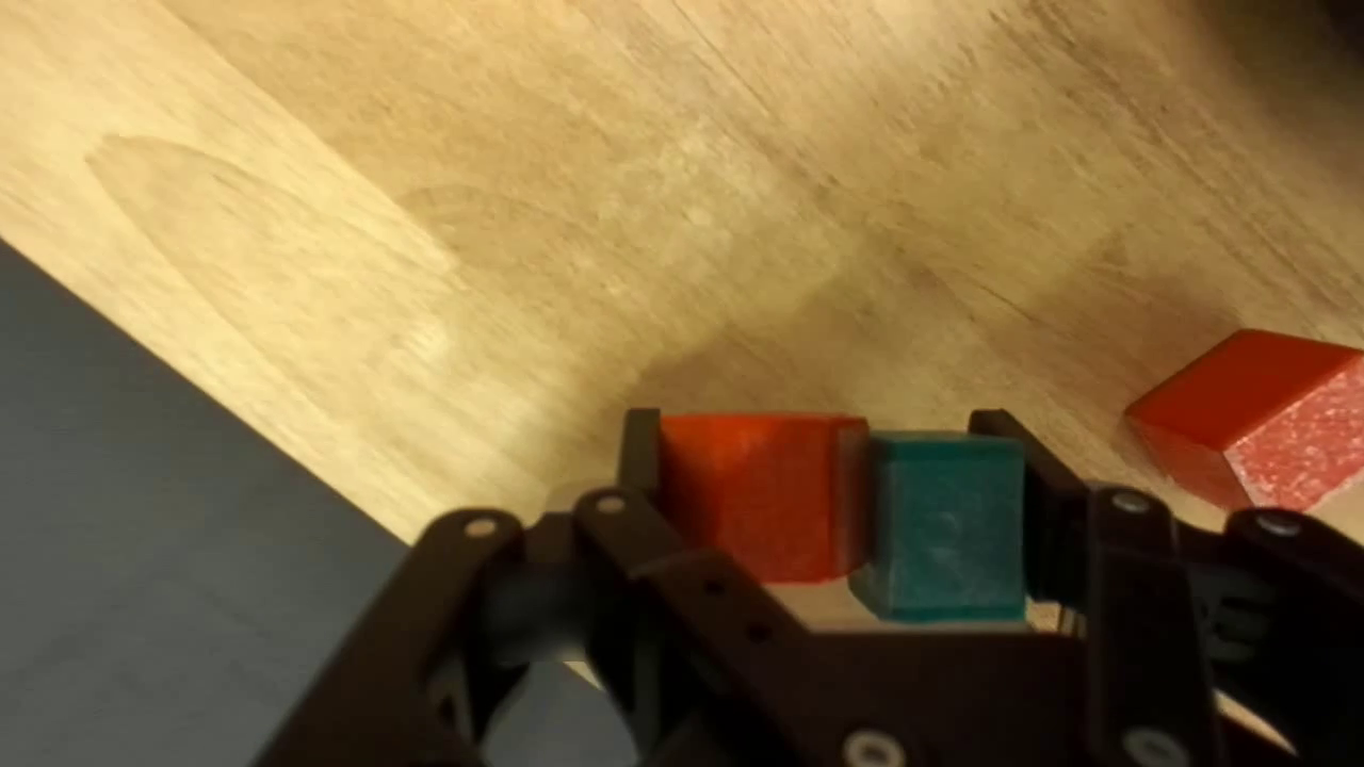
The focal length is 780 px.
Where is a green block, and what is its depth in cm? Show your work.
Location: (948, 525)
Edge pixels: (871, 528), (1023, 528)
Size in pixels = 1023 - 871 = 152 px
Real size ≈ 2.7 cm
Depth = focal length × real size / size in pixels = 780 × 2.7 / 152 = 13.9 cm
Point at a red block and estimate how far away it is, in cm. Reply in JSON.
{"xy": [756, 488], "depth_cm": 14.6}
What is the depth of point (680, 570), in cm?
9.7
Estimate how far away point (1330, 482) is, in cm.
17.5
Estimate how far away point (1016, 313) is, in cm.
20.4
